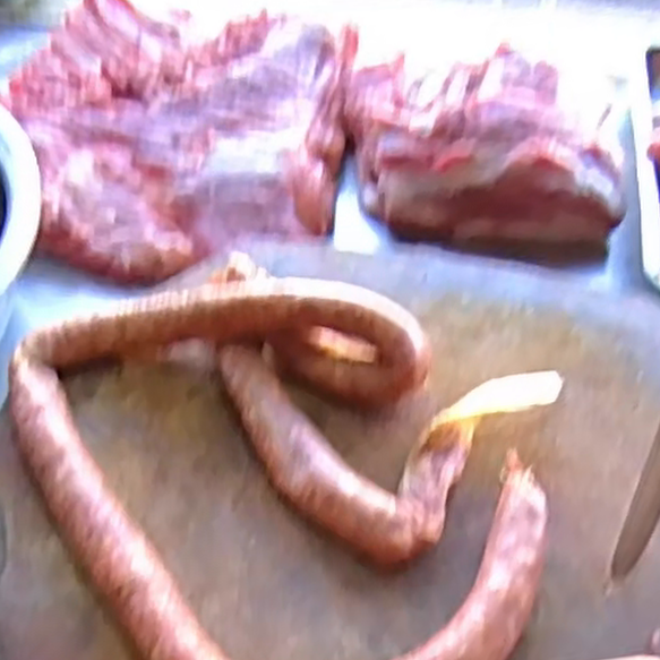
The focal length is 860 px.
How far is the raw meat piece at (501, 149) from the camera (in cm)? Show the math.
Endpoints: (352, 151), (621, 151)
True size ≈ 23.9 cm
Apparent size = 621 − 352 = 269 px
Depth = focal length × true size / apparent size = 860 × 23.9 / 269 = 76.4 cm
